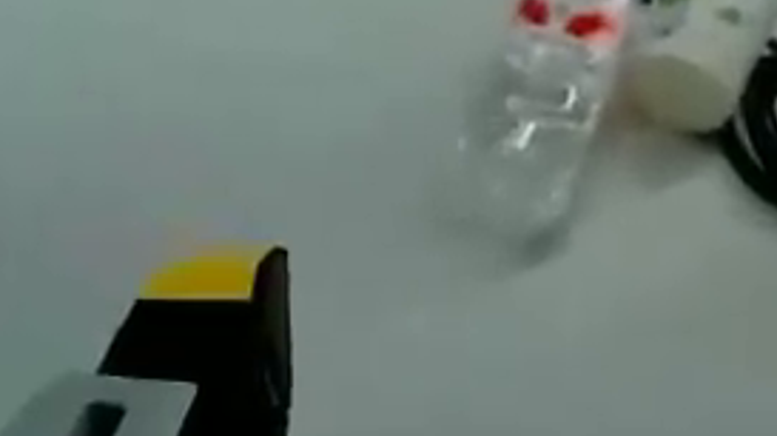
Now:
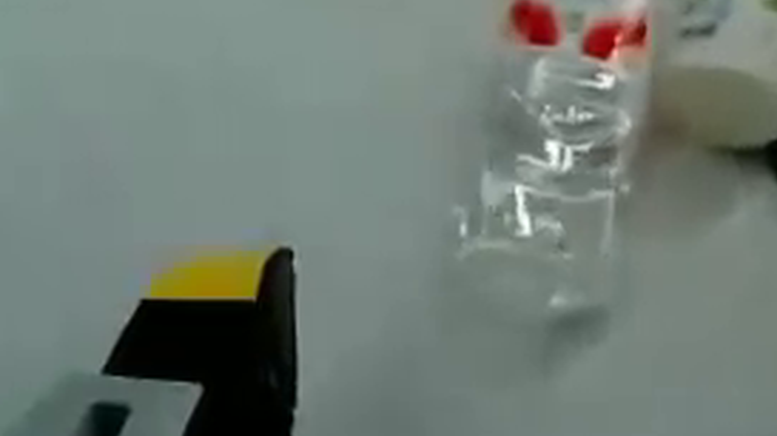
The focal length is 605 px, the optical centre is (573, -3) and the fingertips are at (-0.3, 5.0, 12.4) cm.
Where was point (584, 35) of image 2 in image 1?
[567, 23]
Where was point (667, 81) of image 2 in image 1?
[633, 71]
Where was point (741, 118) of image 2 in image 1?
[689, 102]
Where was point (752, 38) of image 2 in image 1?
[701, 39]
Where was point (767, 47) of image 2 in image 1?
[712, 46]
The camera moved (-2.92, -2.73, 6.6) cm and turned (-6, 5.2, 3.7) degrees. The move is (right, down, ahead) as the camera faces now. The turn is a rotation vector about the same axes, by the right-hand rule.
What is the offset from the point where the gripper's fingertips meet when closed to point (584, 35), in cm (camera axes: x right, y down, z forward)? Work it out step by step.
Match in image 1: (567, 23)
Lens distortion: small
Without the rotation = (567, 23) rotated by (6, -5.2, -3.7) degrees = (511, -38)
Parallax in x = 511 - 584 = -73 px
Pixels from centre = 511 - 573 = -62 px
Depth = (focal length * move right - pixels from centre * move ahead) / parallax = (605 * (-2.92) - (-62) * 6.6) / (-73) = (-1766.6 - (-409.2)) / (-73) = -1357.4 / (-73) = 18.6 cm
Right of the camera = (x - centre x) * depth / focal length = (584 - 573) * 18.6 / 605 = 0.3 cm
Down from the camera = (y - centre y) * depth / focal length = (35 - (-3)) * 18.6 / 605 = 1.2 cm
Offset = (right, down, depth) - fingertips = (0.3, 1.2, 18.6) - (-0.3, 5.0, 12.4) = (0.6, -3.8, 6.2) cm
Between the fingers? no
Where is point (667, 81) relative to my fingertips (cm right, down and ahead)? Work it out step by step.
Match in image 1: (633, 71)
Lens distortion: small
Without the rotation = (633, 71) rotated by (6, -5.2, -3.7) degrees = (580, 5)
Parallax in x = 580 - 667 = -87 px
Pixels from centre = 580 - 573 = 7 px
Depth = (focal length * move right - pixels from centre * move ahead) / parallax = (605 * (-2.92) - 7 * 6.6) / (-87) = (-1766.6 - 46.2) / (-87) = -1812.8 / (-87) = 20.8 cm
Right of the camera = (x - centre x) * depth / focal length = (667 - 573) * 20.8 / 605 = 3.2 cm
Down from the camera = (y - centre y) * depth / focal length = (81 - (-3)) * 20.8 / 605 = 2.9 cm
Offset = (right, down, depth) - fingertips = (3.2, 2.9, 20.8) - (-0.3, 5.0, 12.4) = (3.5, -2.1, 8.4) cm
Between the fingers? no
